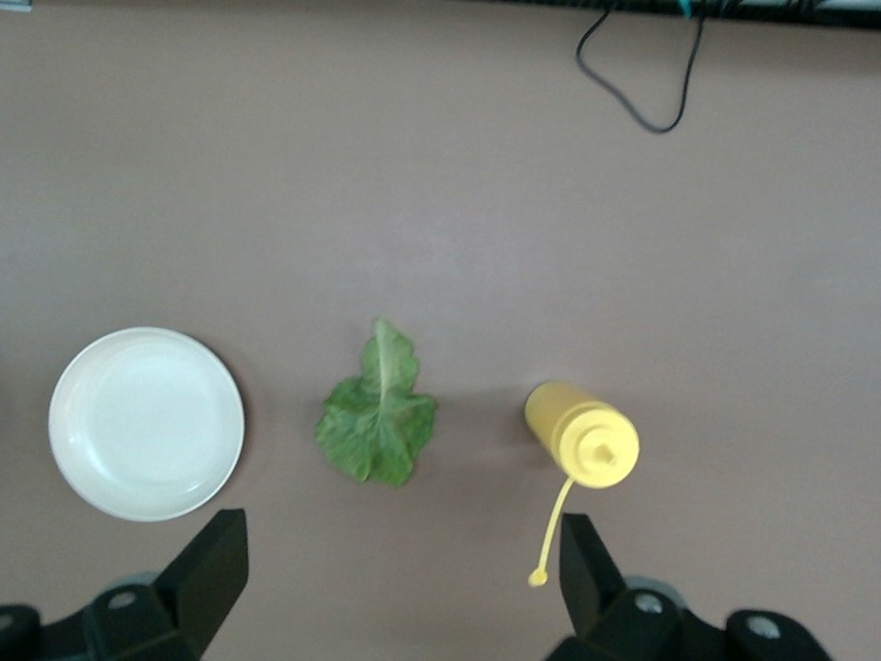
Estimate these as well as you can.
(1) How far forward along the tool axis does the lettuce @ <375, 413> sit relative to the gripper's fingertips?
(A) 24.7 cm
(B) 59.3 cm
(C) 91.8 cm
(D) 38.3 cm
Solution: D
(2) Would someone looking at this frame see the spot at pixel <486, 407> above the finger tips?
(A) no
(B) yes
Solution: B
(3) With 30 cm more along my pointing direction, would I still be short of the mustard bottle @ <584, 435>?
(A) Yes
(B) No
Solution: B
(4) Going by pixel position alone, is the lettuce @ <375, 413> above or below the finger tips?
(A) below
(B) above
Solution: B
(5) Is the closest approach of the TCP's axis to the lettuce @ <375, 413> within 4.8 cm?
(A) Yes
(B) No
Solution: B
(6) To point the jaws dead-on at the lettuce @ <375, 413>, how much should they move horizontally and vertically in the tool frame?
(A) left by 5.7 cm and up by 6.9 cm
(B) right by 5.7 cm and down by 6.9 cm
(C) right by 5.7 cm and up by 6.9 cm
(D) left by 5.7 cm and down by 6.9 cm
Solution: D
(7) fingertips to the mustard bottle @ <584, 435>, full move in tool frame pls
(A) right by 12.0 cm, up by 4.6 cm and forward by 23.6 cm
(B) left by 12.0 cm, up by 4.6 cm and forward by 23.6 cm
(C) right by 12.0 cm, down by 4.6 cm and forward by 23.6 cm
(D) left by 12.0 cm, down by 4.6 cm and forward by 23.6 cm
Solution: C
